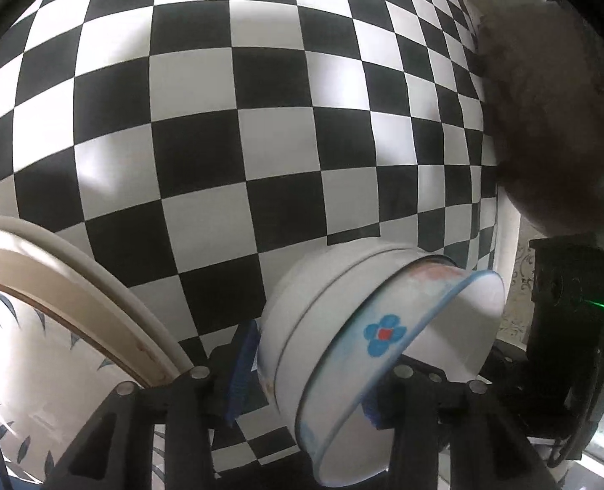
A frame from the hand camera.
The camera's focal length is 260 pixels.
(1) As seen in the photo, which lies farther from the camera: the surface at x=304, y=249 or the surface at x=472, y=71?
Solution: the surface at x=472, y=71
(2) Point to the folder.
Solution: I don't see the folder anywhere in the frame.
(3) Estimate the real-world distance between the surface at x=186, y=136 and the surface at x=287, y=167. Answer in inches.
Solution: 2.4 inches
(4) At which pixel can you see the checkered tabletop, and how far away, in inches?
Solution: x=256, y=138, 5.3 inches
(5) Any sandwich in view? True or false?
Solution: false
